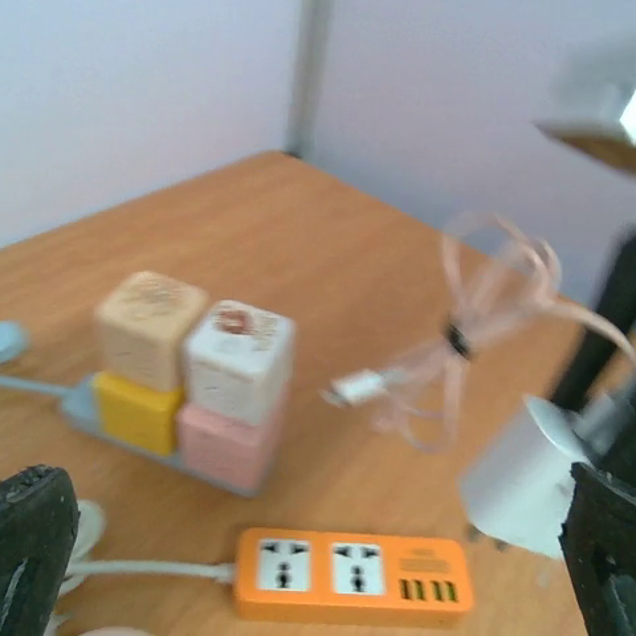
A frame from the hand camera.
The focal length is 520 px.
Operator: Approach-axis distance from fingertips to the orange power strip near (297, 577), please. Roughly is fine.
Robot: Roughly 0.16 meters.
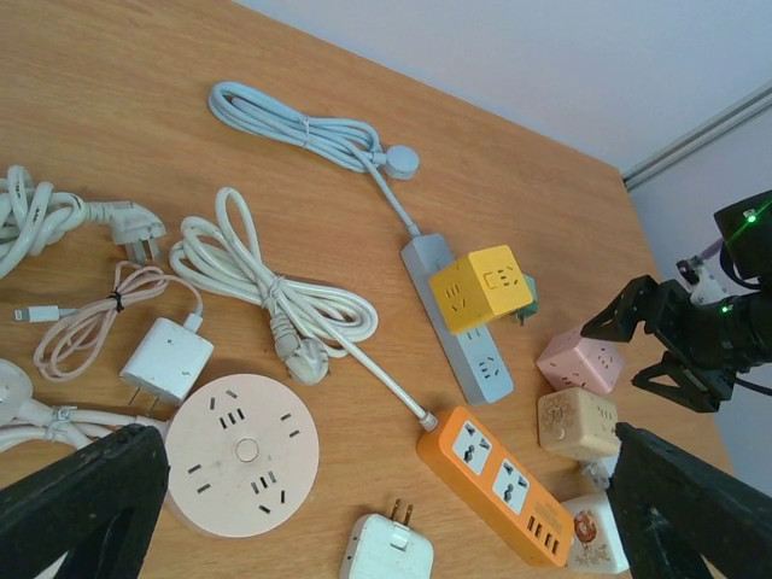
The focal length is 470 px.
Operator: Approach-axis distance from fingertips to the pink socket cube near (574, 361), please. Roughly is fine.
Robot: Roughly 0.34 meters.
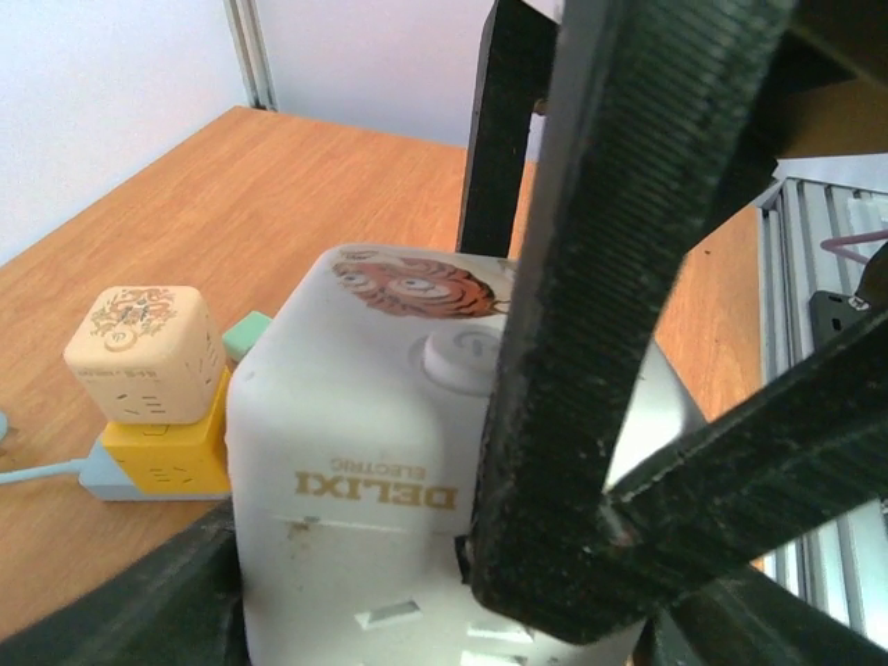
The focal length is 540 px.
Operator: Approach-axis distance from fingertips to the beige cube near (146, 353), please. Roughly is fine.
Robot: Roughly 0.16 meters.
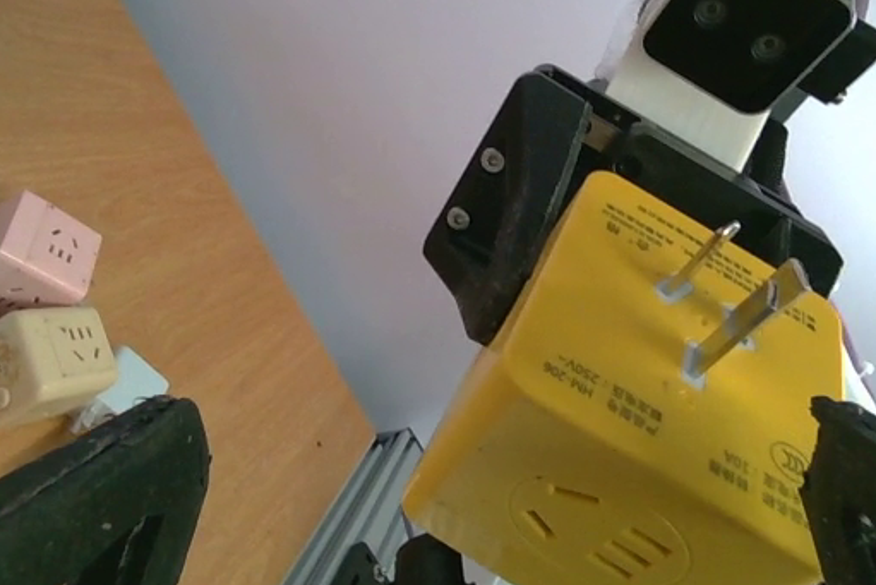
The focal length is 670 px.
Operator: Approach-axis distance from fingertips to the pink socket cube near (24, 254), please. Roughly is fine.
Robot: Roughly 0.27 meters.
